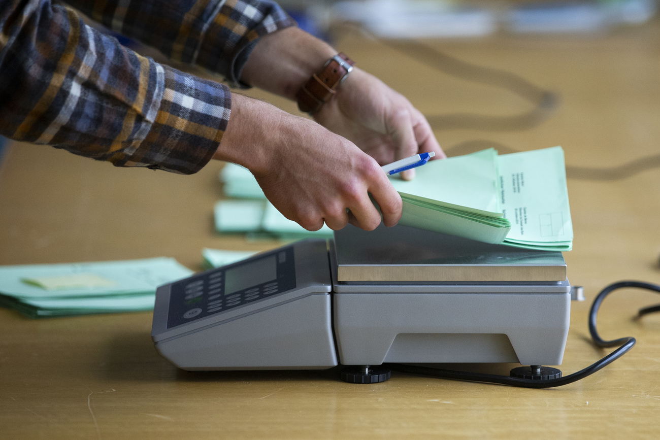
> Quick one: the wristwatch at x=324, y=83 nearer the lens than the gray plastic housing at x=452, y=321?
no
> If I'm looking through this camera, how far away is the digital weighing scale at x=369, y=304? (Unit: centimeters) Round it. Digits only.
85
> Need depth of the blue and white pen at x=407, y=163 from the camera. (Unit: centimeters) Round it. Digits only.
91
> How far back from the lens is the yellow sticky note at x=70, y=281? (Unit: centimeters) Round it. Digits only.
108
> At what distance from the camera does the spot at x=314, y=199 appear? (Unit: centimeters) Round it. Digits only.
87
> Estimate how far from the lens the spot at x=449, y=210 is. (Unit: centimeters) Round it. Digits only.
85
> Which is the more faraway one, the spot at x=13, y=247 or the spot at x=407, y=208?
spot at x=13, y=247
